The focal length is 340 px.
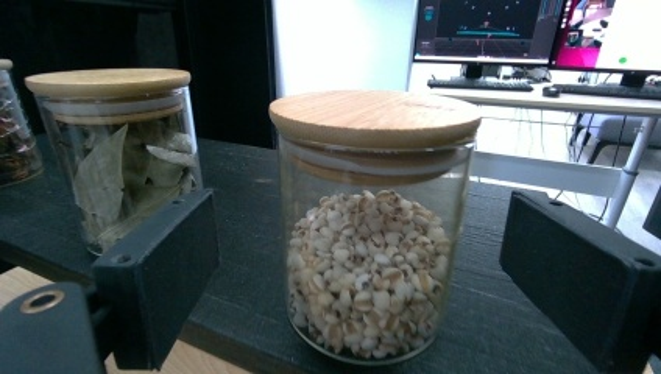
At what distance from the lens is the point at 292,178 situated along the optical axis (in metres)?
0.104

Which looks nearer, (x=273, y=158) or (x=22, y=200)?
(x=22, y=200)

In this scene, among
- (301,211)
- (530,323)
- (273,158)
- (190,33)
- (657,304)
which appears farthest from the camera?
(190,33)

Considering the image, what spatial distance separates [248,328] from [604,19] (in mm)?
1869

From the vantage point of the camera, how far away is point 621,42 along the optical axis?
4.527ft

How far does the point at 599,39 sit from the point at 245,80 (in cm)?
154.6

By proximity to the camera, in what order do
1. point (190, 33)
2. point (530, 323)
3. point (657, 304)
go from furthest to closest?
point (190, 33) → point (530, 323) → point (657, 304)

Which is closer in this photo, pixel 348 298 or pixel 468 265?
pixel 348 298

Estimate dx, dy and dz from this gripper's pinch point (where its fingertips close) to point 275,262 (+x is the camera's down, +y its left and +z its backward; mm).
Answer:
(31, 35, -55)

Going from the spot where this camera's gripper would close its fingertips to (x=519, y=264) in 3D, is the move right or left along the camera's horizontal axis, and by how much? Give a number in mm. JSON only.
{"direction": "right", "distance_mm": 42}

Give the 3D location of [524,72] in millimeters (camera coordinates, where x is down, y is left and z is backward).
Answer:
(-540, -927, -1598)

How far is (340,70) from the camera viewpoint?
1755mm

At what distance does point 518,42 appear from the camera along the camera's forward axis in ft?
5.035

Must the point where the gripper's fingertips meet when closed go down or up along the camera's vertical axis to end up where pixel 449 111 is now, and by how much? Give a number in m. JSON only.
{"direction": "up", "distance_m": 0.029}

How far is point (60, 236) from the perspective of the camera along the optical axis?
18.8cm

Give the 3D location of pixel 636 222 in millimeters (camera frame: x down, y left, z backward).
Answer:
(195, -1666, -1823)

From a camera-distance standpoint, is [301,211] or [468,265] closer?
[301,211]

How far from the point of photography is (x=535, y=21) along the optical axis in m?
1.487

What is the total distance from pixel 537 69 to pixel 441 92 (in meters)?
0.542

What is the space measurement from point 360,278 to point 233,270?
0.080 metres

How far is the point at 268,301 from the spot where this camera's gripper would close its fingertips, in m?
0.062

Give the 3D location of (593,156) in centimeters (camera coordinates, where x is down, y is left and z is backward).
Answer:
(-23.6, -211.2, -268.9)

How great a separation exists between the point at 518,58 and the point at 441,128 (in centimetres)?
179.3

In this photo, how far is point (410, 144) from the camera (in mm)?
84

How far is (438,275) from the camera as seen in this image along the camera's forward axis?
0.361 feet

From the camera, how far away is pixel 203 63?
150.9 centimetres

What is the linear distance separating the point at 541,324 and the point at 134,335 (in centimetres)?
14.0
